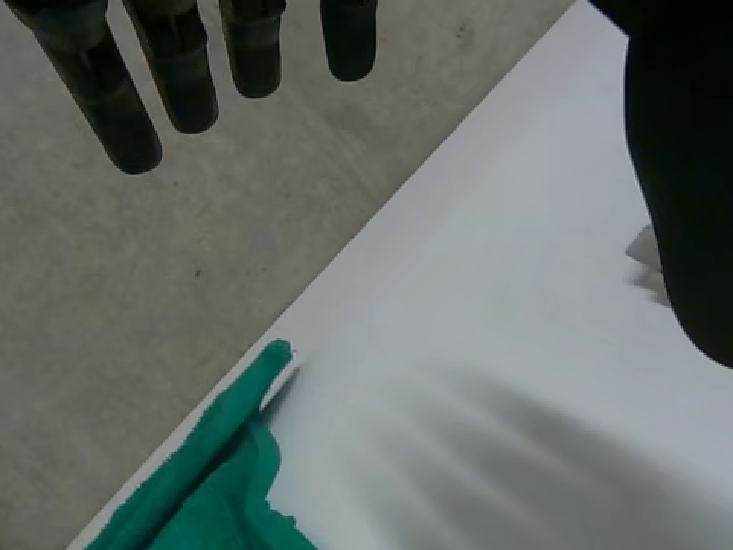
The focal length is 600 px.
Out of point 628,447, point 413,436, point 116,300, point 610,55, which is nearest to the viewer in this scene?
point 628,447

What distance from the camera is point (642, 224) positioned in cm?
32.2

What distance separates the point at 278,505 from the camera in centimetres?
36.5

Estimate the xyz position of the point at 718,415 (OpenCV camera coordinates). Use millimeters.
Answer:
(126, 50, 211)

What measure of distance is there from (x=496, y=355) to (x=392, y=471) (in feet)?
0.278

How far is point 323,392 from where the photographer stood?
17.50 inches

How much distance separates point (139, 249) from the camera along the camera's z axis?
62.6 cm

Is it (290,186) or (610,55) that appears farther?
(290,186)

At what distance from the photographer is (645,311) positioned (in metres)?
0.274

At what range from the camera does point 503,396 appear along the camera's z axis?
0.981ft

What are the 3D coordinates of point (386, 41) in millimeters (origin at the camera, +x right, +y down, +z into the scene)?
(22, -265, 694)

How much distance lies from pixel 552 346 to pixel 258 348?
1.358ft

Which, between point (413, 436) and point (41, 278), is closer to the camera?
point (413, 436)

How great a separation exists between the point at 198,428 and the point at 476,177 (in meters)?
0.325

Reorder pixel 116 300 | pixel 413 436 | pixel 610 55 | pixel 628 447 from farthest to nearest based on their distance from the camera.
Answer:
pixel 116 300 → pixel 610 55 → pixel 413 436 → pixel 628 447

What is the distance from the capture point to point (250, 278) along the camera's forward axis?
0.670 metres

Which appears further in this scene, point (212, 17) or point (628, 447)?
point (212, 17)

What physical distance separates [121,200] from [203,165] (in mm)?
91

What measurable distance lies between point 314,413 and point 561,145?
0.279 metres

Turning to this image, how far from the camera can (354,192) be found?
702mm

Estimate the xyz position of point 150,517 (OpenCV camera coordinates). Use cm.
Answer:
(-13.0, 14.6, 35.0)

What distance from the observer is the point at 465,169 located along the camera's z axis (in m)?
0.590

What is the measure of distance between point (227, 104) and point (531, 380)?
47.6 cm
